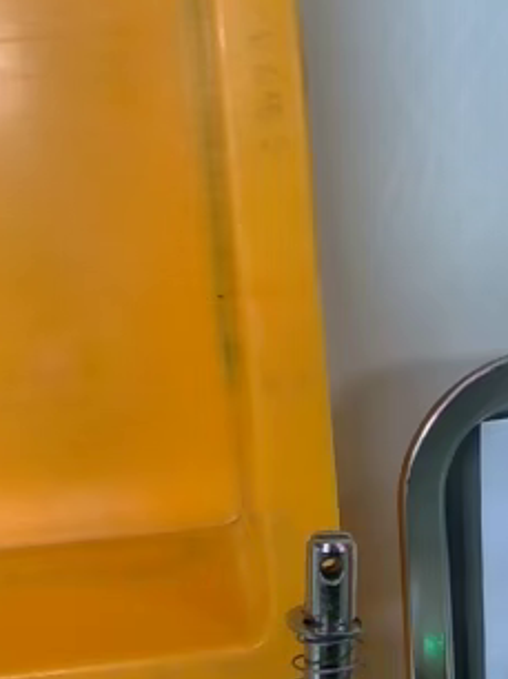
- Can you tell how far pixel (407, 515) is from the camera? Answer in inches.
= 8.9
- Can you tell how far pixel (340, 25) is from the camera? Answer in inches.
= 9.3
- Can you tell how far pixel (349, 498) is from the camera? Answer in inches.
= 10.1
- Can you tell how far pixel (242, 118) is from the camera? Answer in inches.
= 6.8
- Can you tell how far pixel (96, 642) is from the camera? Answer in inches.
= 7.9
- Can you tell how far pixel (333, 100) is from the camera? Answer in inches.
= 9.4
